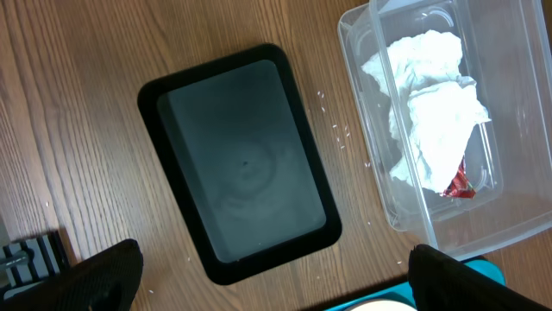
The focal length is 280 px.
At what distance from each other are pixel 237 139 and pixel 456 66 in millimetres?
322

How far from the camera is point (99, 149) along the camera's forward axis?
36.5 centimetres

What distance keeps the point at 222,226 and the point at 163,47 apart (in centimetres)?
25.1

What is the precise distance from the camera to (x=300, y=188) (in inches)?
15.70

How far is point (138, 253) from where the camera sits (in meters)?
0.095

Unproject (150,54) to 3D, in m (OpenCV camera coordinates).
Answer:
(-0.163, -0.131, 0.360)

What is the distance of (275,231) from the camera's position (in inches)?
15.81

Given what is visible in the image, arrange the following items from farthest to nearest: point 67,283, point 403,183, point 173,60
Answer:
1. point 403,183
2. point 173,60
3. point 67,283

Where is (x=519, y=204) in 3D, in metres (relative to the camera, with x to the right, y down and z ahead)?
(0.334, 0.066, 0.381)

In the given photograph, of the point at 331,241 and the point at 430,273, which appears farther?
the point at 331,241

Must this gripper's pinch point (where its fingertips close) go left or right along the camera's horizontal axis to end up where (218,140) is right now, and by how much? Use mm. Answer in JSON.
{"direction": "left", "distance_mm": 78}

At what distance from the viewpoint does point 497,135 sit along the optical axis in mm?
408

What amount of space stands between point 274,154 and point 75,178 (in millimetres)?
265

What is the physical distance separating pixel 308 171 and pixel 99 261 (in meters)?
0.335

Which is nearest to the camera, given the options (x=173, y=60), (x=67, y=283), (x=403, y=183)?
(x=67, y=283)

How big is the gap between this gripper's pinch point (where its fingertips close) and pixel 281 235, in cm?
31.8

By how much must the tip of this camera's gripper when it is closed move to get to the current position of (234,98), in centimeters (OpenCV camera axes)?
(-5.6, -11.1, 28.0)

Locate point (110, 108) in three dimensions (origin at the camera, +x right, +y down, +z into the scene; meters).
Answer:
(-0.216, -0.062, 0.361)

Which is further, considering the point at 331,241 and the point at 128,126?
the point at 331,241

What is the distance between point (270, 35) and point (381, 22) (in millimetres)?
155

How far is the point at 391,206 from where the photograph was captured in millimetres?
416

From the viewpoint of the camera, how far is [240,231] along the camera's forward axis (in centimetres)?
39.6

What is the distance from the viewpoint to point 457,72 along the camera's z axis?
387 mm

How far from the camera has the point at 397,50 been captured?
0.384 metres

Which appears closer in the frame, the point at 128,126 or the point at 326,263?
the point at 128,126

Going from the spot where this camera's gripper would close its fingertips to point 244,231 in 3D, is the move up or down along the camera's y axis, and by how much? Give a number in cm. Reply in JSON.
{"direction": "down", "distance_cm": 7.2}

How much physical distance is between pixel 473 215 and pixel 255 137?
0.363 meters
